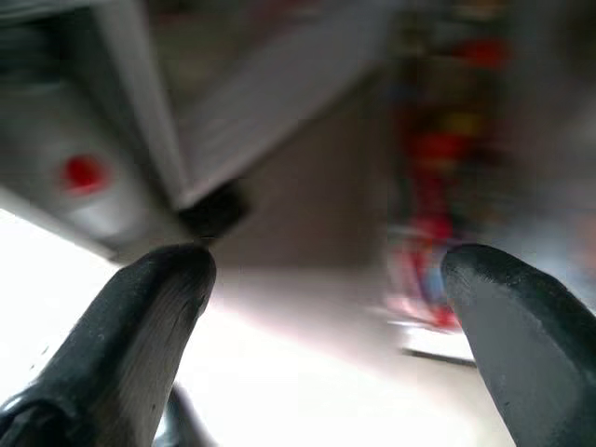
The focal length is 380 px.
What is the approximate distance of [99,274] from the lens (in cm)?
63.9

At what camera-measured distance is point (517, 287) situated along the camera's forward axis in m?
0.073

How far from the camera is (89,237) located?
599 millimetres

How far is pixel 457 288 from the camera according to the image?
9.2 centimetres

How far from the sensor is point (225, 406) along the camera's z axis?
627 millimetres

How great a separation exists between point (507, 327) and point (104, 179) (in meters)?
0.504

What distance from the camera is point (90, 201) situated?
1.619 ft

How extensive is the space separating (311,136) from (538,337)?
785 mm

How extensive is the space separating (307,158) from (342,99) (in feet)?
0.536

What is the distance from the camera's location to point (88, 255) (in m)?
0.642

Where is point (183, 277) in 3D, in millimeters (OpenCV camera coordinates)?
(-25, 12, 82)

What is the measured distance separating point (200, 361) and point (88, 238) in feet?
0.898

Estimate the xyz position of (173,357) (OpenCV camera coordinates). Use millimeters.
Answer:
(-25, 28, 76)

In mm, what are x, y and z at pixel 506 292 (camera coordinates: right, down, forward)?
(41, 14, 73)

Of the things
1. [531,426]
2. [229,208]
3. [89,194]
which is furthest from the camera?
[229,208]

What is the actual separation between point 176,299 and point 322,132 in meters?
0.785

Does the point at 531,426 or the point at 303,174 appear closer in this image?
the point at 531,426

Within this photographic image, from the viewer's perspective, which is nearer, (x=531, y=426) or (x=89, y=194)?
(x=531, y=426)

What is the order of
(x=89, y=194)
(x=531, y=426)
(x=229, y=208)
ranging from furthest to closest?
(x=229, y=208), (x=89, y=194), (x=531, y=426)

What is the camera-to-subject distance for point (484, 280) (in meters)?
0.080

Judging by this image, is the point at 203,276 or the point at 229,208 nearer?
the point at 203,276

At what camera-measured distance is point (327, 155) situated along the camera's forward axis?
2.702ft

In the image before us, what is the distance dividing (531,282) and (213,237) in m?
0.700
